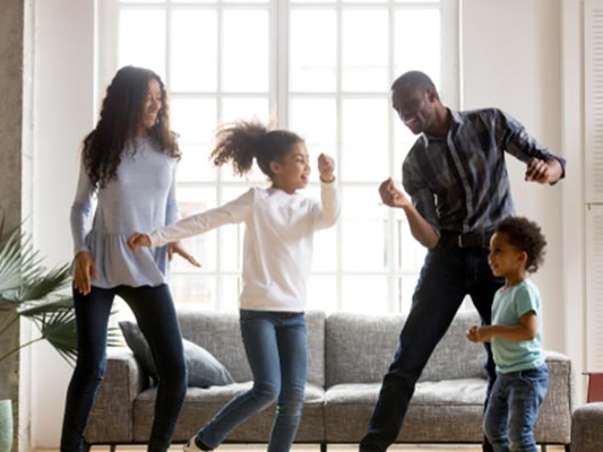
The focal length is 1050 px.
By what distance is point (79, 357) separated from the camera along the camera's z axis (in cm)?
325

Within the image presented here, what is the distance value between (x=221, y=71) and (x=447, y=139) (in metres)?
2.33

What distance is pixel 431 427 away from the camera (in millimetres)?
4256

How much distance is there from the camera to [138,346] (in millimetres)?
4469

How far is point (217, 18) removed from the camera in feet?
18.0

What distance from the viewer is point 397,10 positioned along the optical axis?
18.0 feet

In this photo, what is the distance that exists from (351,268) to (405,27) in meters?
1.29

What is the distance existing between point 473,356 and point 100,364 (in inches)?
82.0

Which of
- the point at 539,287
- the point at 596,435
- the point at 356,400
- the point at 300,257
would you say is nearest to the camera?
the point at 596,435

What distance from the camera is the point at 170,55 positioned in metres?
5.45

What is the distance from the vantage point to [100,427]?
4.27 metres

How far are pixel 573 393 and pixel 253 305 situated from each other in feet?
5.29

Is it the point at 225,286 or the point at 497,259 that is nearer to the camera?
the point at 497,259

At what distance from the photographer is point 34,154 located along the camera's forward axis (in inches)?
205

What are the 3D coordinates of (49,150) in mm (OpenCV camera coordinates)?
(-1278, -381, 5283)

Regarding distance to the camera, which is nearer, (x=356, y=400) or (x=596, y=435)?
(x=596, y=435)

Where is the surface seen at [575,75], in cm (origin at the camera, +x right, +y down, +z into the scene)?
(138, -76, 527)

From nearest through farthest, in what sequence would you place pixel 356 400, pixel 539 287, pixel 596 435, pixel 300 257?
1. pixel 596 435
2. pixel 300 257
3. pixel 356 400
4. pixel 539 287

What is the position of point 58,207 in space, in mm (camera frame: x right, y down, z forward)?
(-1229, -94, 5268)

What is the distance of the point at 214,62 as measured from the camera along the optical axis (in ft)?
18.0

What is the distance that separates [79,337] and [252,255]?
63 cm

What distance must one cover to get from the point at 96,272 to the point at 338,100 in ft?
8.06

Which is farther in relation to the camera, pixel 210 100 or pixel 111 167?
pixel 210 100
